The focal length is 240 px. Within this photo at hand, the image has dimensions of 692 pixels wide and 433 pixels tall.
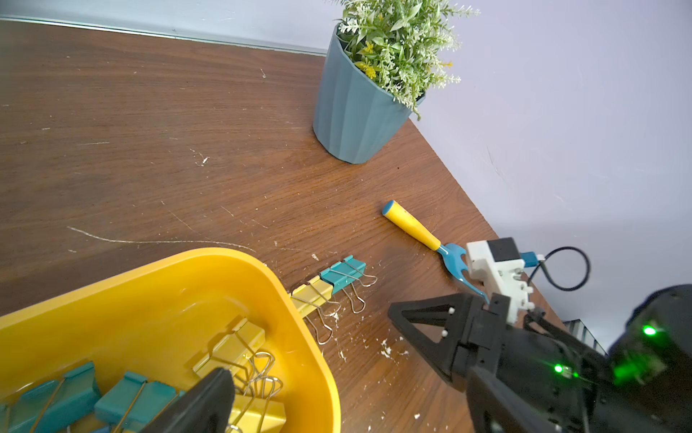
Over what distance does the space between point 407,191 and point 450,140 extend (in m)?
0.228

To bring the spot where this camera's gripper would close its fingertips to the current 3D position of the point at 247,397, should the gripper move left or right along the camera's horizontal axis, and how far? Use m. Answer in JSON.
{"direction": "left", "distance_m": 0.079}

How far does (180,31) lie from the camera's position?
1.133 ft

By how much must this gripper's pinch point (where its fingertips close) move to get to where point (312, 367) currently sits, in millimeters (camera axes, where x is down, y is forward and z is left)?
(40, 82, 25)

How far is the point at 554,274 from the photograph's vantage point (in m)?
0.485

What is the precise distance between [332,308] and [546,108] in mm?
490

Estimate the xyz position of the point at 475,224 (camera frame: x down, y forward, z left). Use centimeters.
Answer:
(-1.9, 47.0, -25.0)

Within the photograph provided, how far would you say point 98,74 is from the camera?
262 mm

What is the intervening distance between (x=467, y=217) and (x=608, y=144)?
226 millimetres

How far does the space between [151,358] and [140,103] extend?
254 mm

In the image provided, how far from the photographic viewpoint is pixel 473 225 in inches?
18.37

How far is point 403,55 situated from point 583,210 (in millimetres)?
422

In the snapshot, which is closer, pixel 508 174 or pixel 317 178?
pixel 317 178

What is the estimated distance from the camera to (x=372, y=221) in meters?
0.348

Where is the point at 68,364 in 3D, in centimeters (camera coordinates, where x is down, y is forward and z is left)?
(8.0, 16.2, 18.7)

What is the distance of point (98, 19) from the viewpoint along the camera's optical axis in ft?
0.958

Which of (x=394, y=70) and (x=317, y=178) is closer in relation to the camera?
(x=394, y=70)

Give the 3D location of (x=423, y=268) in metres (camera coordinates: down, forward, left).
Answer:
(0.046, 0.353, -0.112)

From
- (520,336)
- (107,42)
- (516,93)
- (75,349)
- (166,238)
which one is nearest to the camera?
(75,349)

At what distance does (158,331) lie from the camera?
0.622 feet

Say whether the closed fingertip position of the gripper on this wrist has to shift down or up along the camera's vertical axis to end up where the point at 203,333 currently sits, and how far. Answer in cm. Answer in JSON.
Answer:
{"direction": "down", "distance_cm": 2.6}

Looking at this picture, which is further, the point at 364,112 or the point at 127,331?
the point at 364,112

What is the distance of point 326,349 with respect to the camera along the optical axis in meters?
0.243

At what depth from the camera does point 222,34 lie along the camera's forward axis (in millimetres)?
378

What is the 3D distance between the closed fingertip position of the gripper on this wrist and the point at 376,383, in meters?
0.184

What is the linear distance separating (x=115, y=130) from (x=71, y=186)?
0.070m

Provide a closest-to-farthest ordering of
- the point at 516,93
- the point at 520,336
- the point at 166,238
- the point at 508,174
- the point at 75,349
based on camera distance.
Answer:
the point at 75,349 → the point at 520,336 → the point at 166,238 → the point at 516,93 → the point at 508,174
